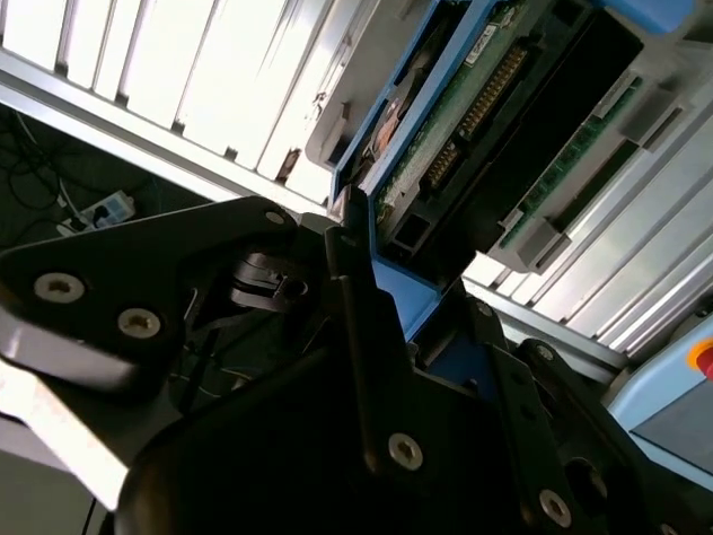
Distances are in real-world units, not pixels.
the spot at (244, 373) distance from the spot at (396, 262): 151 centimetres.
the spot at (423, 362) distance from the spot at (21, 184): 144 centimetres.
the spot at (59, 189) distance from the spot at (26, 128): 17 centimetres.
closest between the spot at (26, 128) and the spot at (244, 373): The spot at (26, 128).
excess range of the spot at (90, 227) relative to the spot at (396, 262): 111 centimetres.
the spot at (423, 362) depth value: 13 centimetres.
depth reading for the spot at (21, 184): 120 centimetres.
